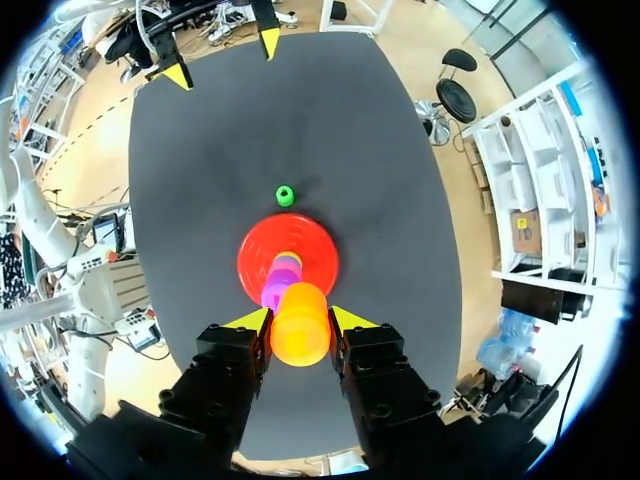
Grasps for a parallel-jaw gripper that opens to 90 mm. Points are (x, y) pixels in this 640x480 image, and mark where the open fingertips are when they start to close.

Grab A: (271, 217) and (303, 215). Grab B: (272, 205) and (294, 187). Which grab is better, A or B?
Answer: B

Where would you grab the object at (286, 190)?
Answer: [[272, 200], [298, 195]]

